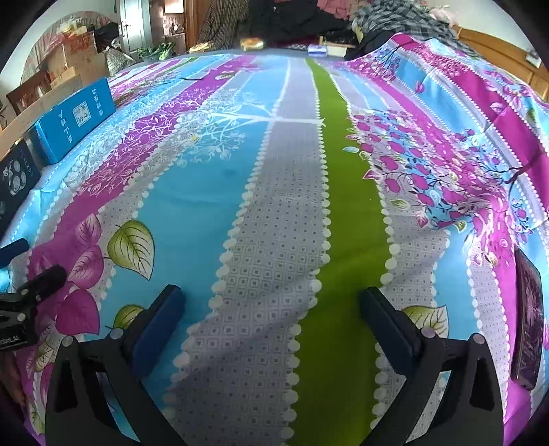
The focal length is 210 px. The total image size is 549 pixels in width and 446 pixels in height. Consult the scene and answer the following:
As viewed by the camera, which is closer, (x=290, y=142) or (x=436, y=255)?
(x=436, y=255)

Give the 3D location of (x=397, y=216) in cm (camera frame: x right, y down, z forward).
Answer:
(9.4, -0.9, 14.0)

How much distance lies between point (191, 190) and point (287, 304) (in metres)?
0.11

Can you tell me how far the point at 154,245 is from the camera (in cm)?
12.0

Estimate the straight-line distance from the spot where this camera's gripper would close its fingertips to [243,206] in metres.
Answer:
0.06

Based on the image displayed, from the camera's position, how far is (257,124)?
21.8 centimetres

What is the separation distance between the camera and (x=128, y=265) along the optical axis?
110 millimetres

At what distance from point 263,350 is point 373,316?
54 millimetres

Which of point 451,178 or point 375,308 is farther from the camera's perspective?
point 451,178

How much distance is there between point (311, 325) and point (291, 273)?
0.03 m

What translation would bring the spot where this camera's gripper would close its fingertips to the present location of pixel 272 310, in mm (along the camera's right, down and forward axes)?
(-2, 5, -30)

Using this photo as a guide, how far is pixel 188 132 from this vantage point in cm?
20.9

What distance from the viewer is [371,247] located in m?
0.12

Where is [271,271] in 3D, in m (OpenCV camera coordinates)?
(-0.001, 0.024, 0.114)

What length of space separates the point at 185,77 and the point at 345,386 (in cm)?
57.8

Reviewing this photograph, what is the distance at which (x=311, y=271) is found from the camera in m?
0.11

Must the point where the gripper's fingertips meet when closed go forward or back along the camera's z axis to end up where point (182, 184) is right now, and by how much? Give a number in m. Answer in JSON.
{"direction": "forward", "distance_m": 0.026}

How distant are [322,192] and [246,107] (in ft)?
0.61

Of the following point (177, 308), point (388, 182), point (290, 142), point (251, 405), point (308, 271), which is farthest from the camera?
point (290, 142)

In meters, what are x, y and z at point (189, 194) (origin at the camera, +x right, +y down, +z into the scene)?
(-0.063, -0.025, 0.148)

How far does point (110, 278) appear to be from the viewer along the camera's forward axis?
0.10 metres

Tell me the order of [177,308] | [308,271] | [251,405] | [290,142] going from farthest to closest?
[290,142] > [308,271] > [177,308] > [251,405]

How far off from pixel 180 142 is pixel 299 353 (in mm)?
218

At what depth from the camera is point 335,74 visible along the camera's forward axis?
41.4 centimetres

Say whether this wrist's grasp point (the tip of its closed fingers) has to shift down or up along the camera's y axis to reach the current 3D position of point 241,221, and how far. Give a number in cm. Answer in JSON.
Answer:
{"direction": "up", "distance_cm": 4.0}

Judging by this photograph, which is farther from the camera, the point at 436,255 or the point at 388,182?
the point at 388,182

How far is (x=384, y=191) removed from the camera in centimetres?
15.6
